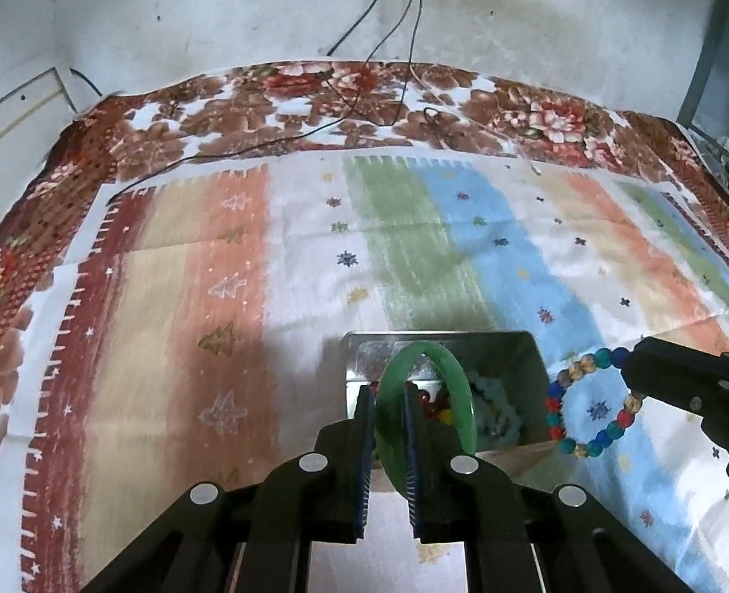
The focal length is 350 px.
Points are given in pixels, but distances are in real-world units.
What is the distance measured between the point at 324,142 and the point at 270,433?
0.496m

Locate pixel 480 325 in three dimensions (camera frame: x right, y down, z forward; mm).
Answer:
(114, 29, 332)

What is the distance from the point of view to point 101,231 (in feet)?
1.315

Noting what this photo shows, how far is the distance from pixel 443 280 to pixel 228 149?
0.445m

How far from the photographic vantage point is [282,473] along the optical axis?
7.4 cm

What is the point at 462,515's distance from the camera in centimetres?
6.3

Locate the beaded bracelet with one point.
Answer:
[580, 442]

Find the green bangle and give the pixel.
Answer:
(431,351)

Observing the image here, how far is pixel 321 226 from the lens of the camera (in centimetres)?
41.9

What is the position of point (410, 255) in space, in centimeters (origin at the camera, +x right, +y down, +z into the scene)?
(5.2, -4.7, 39.5)

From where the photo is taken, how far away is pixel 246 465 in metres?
0.227

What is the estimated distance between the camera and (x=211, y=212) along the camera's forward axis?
1.414ft

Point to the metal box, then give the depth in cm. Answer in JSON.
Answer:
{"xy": [520, 352], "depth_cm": 25.3}

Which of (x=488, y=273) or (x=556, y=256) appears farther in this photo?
(x=556, y=256)

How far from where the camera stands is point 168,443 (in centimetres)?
23.1

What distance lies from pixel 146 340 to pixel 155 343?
1.4 centimetres

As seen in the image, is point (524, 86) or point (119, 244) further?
point (524, 86)

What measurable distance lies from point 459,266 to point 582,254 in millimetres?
203

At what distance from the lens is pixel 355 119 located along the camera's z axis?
0.649 metres

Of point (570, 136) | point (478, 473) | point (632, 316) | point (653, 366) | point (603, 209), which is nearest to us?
point (478, 473)
